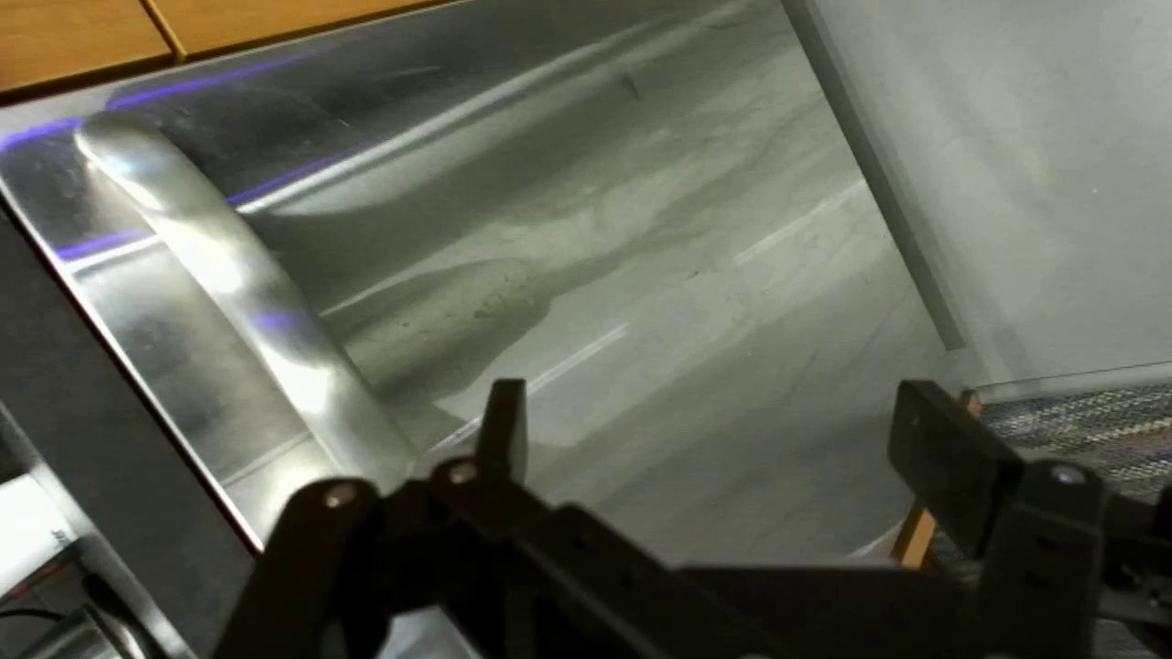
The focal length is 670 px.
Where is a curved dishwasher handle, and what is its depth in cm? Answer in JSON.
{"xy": [177, 199], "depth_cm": 27.5}
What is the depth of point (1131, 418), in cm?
82.7
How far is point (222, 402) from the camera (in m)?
0.30
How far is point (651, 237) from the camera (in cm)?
54.8
